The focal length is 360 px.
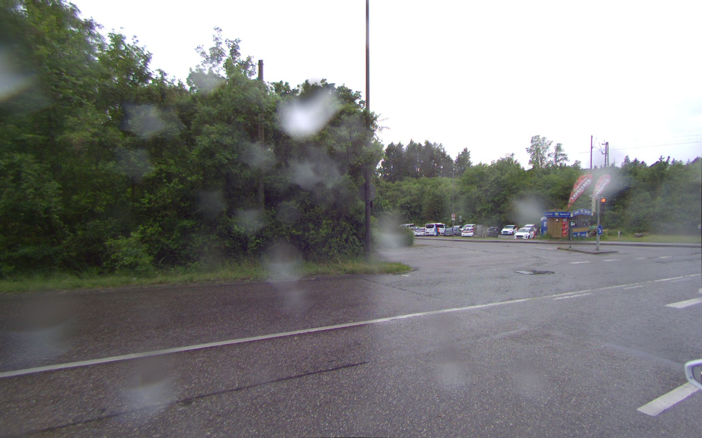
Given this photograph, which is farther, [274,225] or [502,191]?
[502,191]

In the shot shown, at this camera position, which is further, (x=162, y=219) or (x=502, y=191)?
(x=502, y=191)

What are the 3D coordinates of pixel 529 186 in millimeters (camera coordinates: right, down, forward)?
(31848, -6167, 65351)

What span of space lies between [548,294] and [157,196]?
30.2ft

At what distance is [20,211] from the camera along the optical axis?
7883mm

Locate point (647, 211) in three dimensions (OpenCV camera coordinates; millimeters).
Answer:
(40334, -1364, 49473)

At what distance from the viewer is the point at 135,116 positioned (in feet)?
28.7

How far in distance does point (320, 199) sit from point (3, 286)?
28.4 ft

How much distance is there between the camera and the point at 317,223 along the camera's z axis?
11.5m

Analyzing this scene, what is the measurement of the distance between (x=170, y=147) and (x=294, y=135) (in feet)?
14.0

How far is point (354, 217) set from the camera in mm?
12320

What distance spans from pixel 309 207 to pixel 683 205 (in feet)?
191

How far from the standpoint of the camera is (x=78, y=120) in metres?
8.16

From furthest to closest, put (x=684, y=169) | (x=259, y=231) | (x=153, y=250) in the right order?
(x=684, y=169) > (x=259, y=231) > (x=153, y=250)

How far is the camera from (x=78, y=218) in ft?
29.6

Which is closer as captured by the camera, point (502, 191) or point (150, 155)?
point (150, 155)

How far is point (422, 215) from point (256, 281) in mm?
70389

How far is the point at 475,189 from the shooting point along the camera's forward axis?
69.3 m

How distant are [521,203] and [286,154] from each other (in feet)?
181

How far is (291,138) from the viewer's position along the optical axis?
32.4 ft

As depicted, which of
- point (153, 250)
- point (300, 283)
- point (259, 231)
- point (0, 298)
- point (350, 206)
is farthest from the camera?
point (350, 206)

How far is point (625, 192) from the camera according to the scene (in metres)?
53.0

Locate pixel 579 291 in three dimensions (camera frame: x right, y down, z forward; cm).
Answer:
(494, 148, 787)
